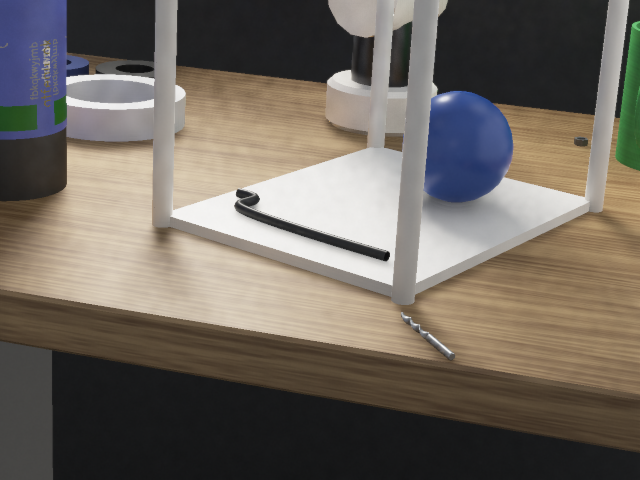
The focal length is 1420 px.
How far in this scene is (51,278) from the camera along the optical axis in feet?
2.51

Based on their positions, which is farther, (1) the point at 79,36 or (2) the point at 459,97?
(1) the point at 79,36

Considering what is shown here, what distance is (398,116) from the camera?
3.527ft

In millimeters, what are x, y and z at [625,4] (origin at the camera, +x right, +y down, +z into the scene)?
(191, -147, 886)

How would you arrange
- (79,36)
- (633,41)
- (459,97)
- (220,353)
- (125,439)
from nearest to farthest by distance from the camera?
(220,353)
(459,97)
(633,41)
(79,36)
(125,439)

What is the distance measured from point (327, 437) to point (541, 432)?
91.2 cm

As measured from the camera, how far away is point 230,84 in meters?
1.22

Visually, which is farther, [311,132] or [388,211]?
[311,132]

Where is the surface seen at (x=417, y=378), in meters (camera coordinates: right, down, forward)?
(0.048, 0.068, 0.693)

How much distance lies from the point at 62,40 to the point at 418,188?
27.5cm

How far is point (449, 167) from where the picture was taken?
873mm

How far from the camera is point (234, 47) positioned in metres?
1.47

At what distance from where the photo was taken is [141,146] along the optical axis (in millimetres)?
1019

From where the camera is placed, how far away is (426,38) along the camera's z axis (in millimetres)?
709

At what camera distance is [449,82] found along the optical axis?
1.42 m

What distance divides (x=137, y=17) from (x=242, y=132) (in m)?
0.47

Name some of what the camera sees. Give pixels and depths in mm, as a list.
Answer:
- ball (465,147): 869 mm

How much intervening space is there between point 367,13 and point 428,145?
0.708 feet
